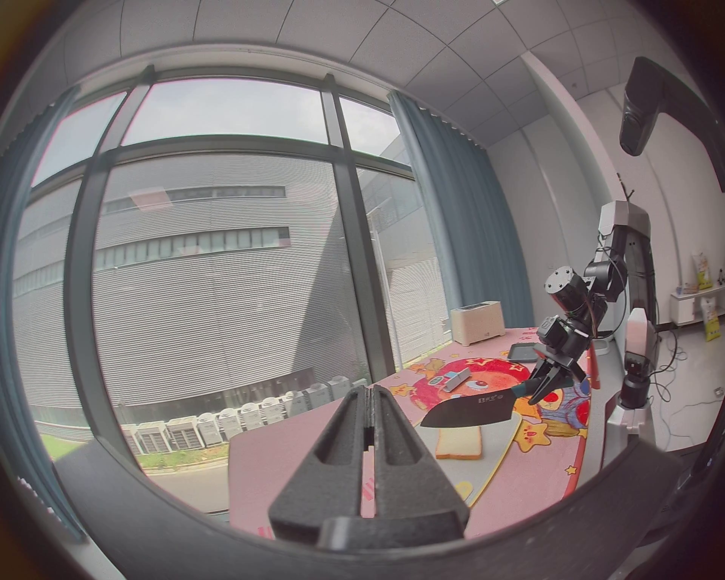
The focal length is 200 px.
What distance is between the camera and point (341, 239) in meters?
1.085

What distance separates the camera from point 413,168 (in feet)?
4.470

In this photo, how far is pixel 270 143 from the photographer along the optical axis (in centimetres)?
89.9

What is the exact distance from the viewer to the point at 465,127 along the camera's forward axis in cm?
200.6

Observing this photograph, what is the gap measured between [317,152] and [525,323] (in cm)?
280.7

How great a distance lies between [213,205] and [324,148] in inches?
29.65

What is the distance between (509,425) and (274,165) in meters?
1.384

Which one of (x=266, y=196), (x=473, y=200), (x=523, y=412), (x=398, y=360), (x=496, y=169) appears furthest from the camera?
(x=496, y=169)

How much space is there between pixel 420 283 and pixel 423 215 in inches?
21.48

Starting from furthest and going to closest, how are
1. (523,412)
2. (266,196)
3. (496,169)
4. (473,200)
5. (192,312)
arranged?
(496,169), (473,200), (266,196), (192,312), (523,412)

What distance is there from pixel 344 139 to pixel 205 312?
1234mm

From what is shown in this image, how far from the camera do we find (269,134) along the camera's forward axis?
3.113 ft

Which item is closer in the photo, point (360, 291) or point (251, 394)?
point (251, 394)

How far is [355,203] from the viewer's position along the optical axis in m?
1.006

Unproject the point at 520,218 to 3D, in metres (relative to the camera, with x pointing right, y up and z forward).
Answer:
(2.278, 1.045, 2.284)

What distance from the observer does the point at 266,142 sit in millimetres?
883

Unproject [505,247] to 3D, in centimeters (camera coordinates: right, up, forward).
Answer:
(171.5, 52.3, 202.4)

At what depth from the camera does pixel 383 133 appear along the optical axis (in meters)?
1.520

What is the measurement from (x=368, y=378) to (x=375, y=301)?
0.452m

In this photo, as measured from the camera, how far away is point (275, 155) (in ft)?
3.030

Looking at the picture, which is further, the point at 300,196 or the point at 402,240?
the point at 402,240

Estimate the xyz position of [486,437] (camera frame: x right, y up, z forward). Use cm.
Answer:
(23.3, -27.6, 28.2)

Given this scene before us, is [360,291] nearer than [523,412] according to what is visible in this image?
No
